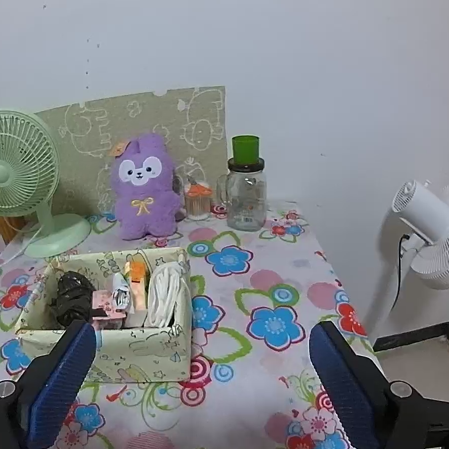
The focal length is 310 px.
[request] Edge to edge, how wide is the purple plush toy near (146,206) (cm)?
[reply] approximately 12.6 cm
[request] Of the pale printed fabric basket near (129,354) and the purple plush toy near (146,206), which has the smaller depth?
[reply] the pale printed fabric basket
